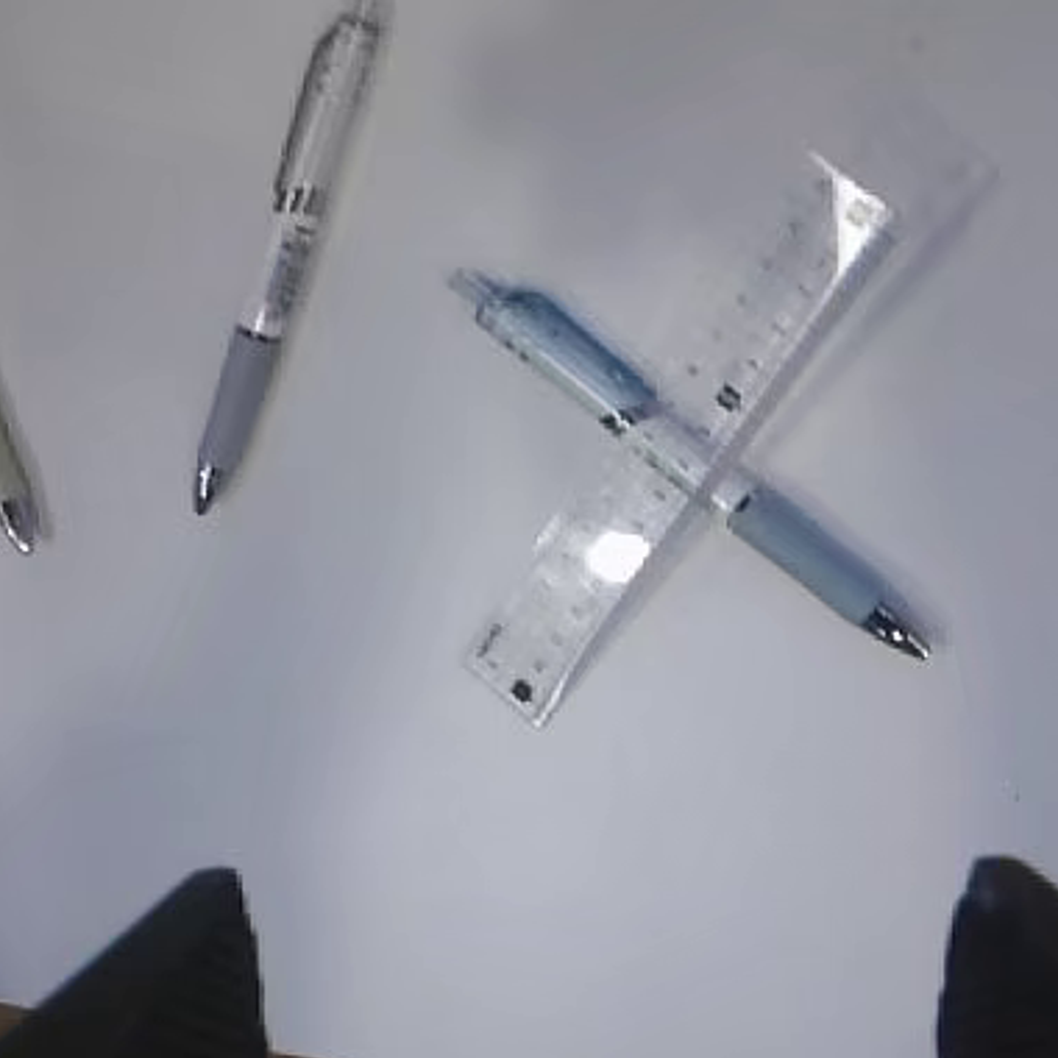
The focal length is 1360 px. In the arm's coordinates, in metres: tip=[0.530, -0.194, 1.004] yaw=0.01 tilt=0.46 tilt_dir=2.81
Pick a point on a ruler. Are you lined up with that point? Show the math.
Ruler: at (842, 229)
Going straight down, the gripper lands at: (969, 494)
Offset right in the picture ≈ -0.028 m
Offset up in the picture ≈ 0.057 m
Picture right, in the arm's axes = (cos(yaw), sin(yaw)) = (cos(0.01), sin(0.01)) = (1.000, 0.010)
Picture up, in the arm's axes = (-sin(yaw), cos(yaw)) = (-0.010, 1.000)
Move = offset right · picture right + offset up · picture up = -0.028 · (1.000, 0.010) + 0.057 · (-0.010, 1.000) = (-0.029, 0.057) m
New position = tip + move = (0.530, -0.194) + (-0.029, 0.057) = (0.501, -0.137) m
Length of the move = √((-0.029)² + 0.057²) = 0.064 m
Lined up (within 0.02 m)? 0.064 ≥ 0.02, so no
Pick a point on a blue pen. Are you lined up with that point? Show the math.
Blue pen: at (522, 318)
Going straight down, the gripper lands at: (969, 494)
Offset right in the picture ≈ -0.109 m
Offset up in the picture ≈ 0.036 m
Picture right, in the arm's axes = (cos(yaw), sin(yaw)) = (cos(0.01), sin(0.01)) = (1.000, 0.010)
Picture up, in the arm's axes = (-sin(yaw), cos(yaw)) = (-0.010, 1.000)
Move = offset right · picture right + offset up · picture up = -0.109 · (1.000, 0.010) + 0.036 · (-0.010, 1.000) = (-0.109, 0.035) m
New position = tip + move = (0.530, -0.194) + (-0.109, 0.035) = (0.421, -0.159) m
Length of the move = √((-0.109)² + 0.035²) = 0.114 m
Lined up (within 0.02 m)? 0.114 ≥ 0.02, so no
